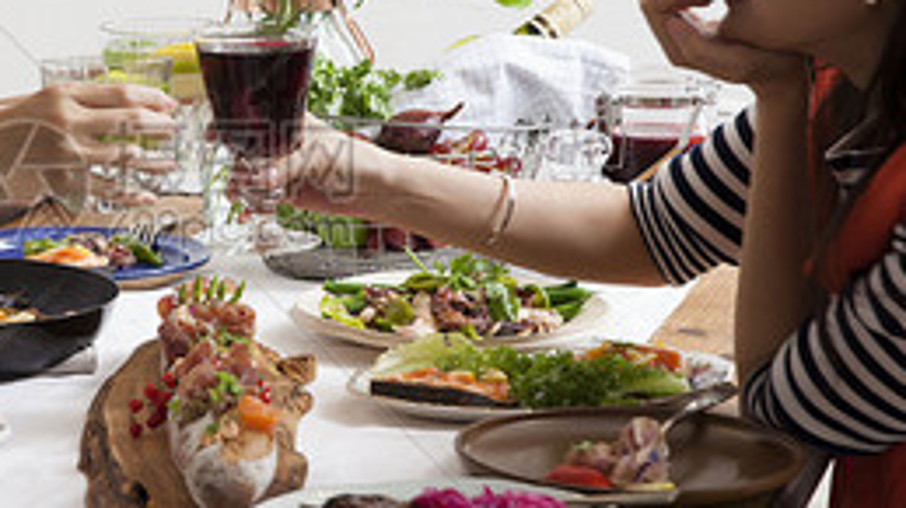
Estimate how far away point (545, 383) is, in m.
1.828
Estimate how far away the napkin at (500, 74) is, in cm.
286.3
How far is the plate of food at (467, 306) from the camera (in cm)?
213.5
